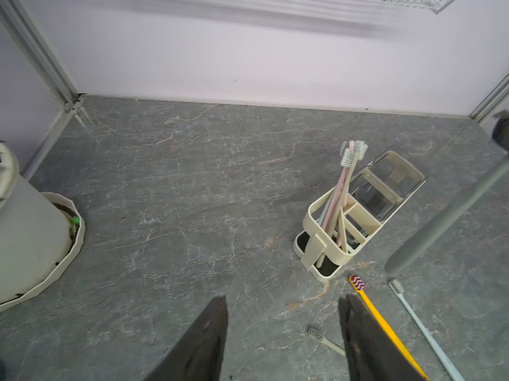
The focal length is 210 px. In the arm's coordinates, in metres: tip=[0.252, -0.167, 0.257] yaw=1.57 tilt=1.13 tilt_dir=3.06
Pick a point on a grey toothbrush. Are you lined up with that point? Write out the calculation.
Grey toothbrush: pixel (396, 287)
Going straight down, the gripper lands at: (250, 345)
Error right in the image: about 0.226 m
Error up in the image: about 0.070 m
Image right, in the arm's axes = (cos(yaw), sin(yaw)) = (cos(1.57), sin(1.57)) = (0.001, 1.000)
Image up, in the arm's axes = (-sin(yaw), cos(yaw)) = (-1.000, 0.001)
Move = error right * image right + error up * image up = 0.226 * (0.001, 1.000) + 0.070 * (-1.000, 0.001) = (-0.070, 0.226) m
New position = tip + move = (0.252, -0.167) + (-0.070, 0.226) = (0.182, 0.059) m
Distance to move = sqrt((-0.070)^2 + 0.226^2) = 0.237 m
Lined up (within 0.02 m)? 0.237 >= 0.02, so no
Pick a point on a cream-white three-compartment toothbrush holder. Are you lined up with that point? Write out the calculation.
Cream-white three-compartment toothbrush holder: pixel (386, 183)
Going straight down, the gripper lands at: (250, 345)
Error right in the image: about 0.198 m
Error up in the image: about 0.197 m
Image right, in the arm's axes = (cos(yaw), sin(yaw)) = (cos(1.57), sin(1.57)) = (0.001, 1.000)
Image up, in the arm's axes = (-sin(yaw), cos(yaw)) = (-1.000, 0.001)
Move = error right * image right + error up * image up = 0.198 * (0.001, 1.000) + 0.197 * (-1.000, 0.001) = (-0.197, 0.198) m
New position = tip + move = (0.252, -0.167) + (-0.197, 0.198) = (0.055, 0.031) m
Distance to move = sqrt((-0.197)^2 + 0.198^2) = 0.279 m
Lined up (within 0.02 m)? 0.279 >= 0.02, so no
